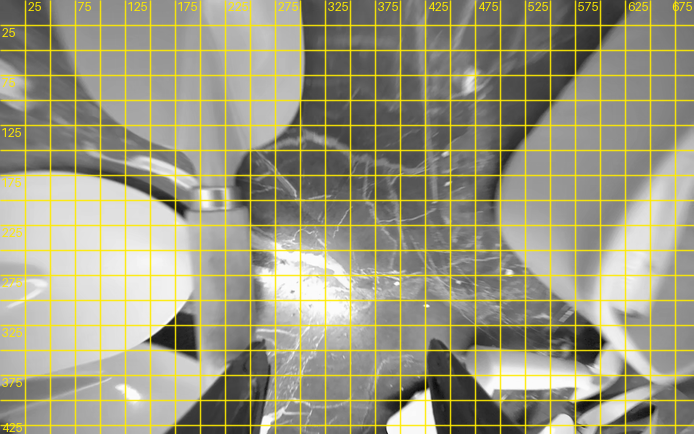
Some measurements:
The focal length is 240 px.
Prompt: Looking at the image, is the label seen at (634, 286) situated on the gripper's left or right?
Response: right

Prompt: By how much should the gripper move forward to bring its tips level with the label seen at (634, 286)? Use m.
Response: 0.040 metres

